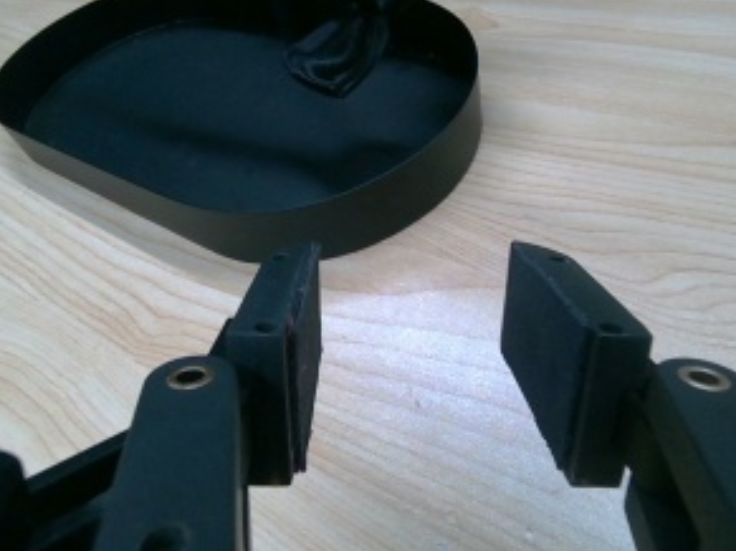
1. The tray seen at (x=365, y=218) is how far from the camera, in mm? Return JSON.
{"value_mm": 200}
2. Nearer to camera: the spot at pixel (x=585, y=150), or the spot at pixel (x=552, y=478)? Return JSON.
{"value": "spot at pixel (x=552, y=478)"}
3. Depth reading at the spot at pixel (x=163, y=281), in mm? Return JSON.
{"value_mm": 224}
